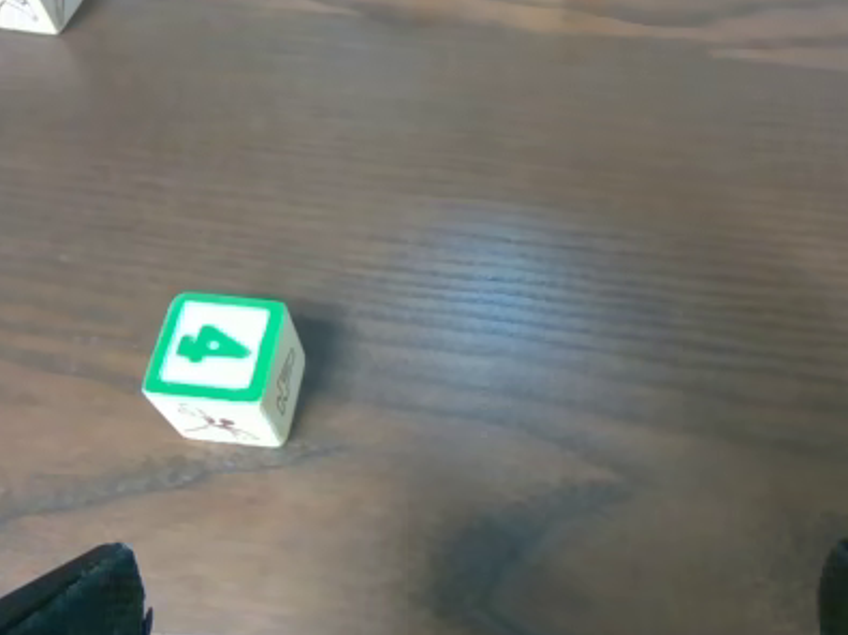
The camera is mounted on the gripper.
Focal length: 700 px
Tell me if the block @ (226,370) is further right than the fingers. Write 1 for yes and 0 for no. Answer: 0
How far ahead along the tool axis is the block @ (226,370) from the TCP? Answer: About 8.0 cm.
